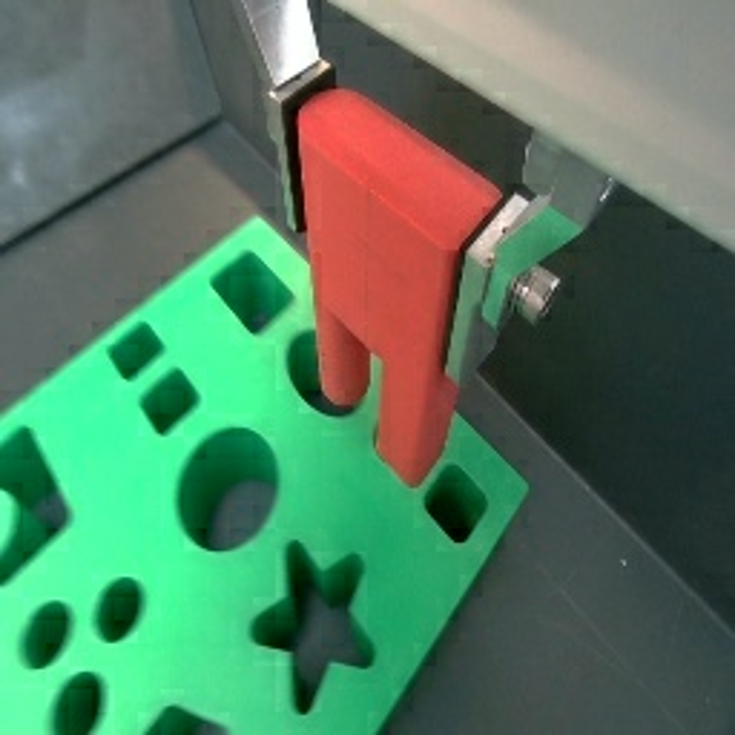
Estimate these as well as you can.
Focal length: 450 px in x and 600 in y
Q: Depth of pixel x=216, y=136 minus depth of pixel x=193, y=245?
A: About 7.5 centimetres.
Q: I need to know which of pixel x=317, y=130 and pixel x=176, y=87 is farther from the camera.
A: Pixel x=176, y=87 is the more distant one.
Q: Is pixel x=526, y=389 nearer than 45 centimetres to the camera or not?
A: Yes.
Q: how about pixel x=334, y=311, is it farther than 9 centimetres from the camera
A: Yes.
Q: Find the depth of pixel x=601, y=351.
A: Approximately 26.0 centimetres.
